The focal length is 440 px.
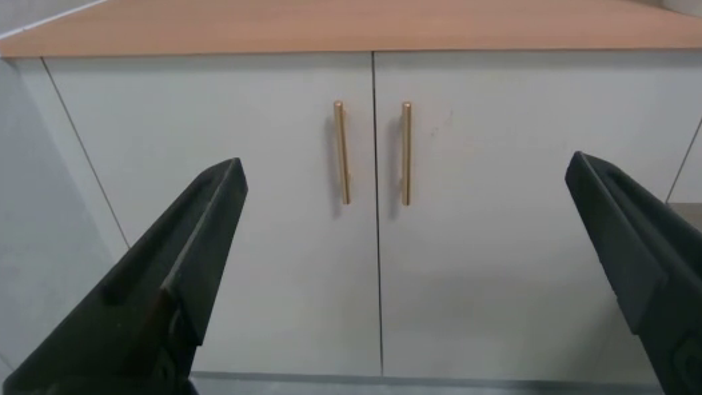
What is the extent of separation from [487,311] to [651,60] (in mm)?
449

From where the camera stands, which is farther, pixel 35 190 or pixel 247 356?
pixel 247 356

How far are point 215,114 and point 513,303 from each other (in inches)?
21.33

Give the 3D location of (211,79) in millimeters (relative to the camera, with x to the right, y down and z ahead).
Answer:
(-162, -138, 514)

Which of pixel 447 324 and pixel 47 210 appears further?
pixel 447 324

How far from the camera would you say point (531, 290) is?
26.82 inches

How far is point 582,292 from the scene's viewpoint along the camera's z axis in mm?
676

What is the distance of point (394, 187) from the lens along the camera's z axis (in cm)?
58.5

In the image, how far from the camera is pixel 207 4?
63.4cm

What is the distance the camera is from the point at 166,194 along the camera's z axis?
623mm

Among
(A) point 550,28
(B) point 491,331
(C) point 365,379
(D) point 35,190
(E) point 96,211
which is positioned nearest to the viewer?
(A) point 550,28

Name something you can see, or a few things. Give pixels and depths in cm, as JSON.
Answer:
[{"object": "cabinet doors", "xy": [511, 211], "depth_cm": 59.0}]

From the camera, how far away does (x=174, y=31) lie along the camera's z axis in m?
0.509

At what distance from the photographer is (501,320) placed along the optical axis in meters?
0.732

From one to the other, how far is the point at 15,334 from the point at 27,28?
1.244 feet

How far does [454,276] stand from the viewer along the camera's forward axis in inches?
26.65

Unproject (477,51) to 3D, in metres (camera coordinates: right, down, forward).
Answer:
(0.138, -0.159, 0.462)

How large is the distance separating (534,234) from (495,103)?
22.1 centimetres
